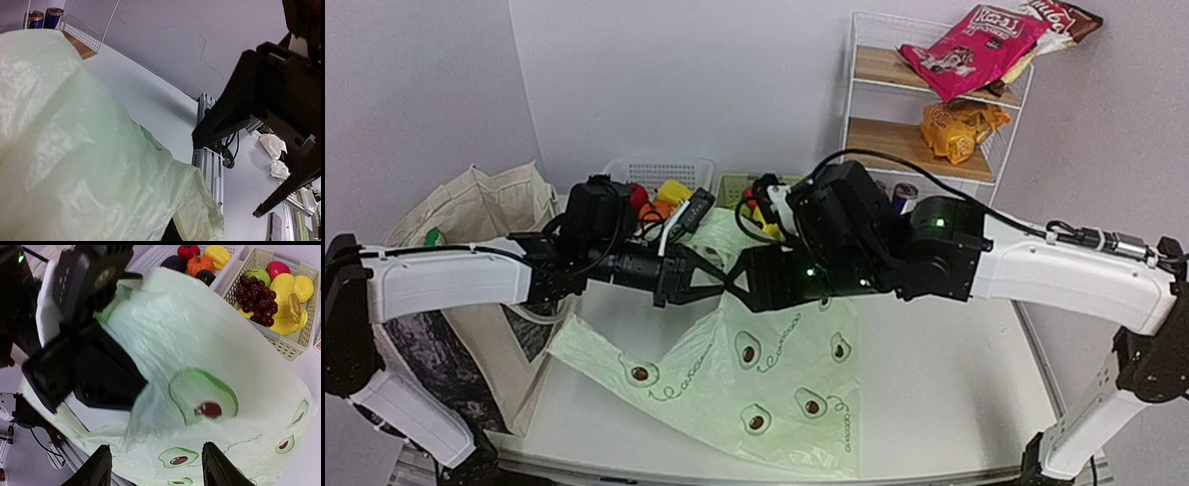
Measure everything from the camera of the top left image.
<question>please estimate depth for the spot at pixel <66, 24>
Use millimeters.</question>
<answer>580 mm.</answer>
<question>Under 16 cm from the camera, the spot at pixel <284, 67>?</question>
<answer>Yes.</answer>
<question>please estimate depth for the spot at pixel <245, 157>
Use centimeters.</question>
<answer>60.0 cm.</answer>
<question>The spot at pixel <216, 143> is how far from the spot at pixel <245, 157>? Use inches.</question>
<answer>7.2 in.</answer>
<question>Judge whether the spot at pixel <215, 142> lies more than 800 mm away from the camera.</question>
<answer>No.</answer>
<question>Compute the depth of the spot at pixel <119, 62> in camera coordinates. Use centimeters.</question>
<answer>59.3 cm.</answer>
